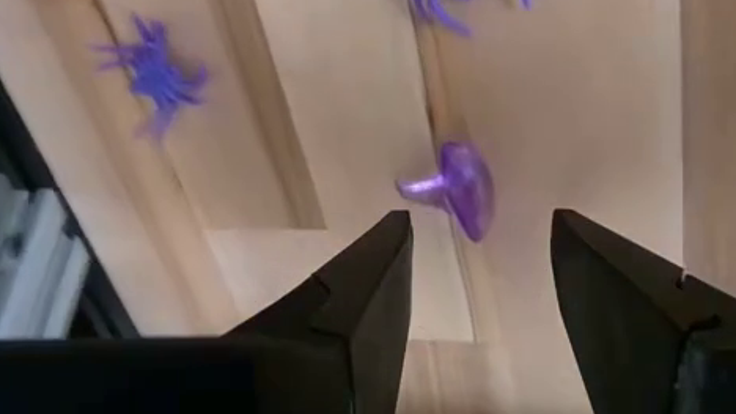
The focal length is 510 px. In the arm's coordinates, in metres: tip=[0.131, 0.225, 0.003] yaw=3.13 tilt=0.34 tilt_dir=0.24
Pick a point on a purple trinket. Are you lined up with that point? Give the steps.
Purple trinket: at (455, 188)
Where the gripper would land: (501, 205)
Error right in the picture: about -0.011 m
Error up in the picture: about 0.003 m
Picture right, in the arm's axes = (cos(yaw), sin(yaw)) = (cos(3.13), sin(3.13)) = (-1.000, 0.012)
Picture up, in the arm's axes = (-sin(yaw), cos(yaw)) = (-0.012, -1.000)
Move = error right * picture right + error up * picture up = -0.011 * (-1.000, 0.012) + 0.003 * (-0.012, -1.000) = (0.011, -0.003) m
Target = tip + move = (0.131, 0.225) + (0.011, -0.003) = (0.142, 0.222) m
Distance to move = sqrt(0.011^2 + (-0.003)^2) = 0.011 m
Lined up (within 0.02 m)? 0.011 < 0.02, so yes
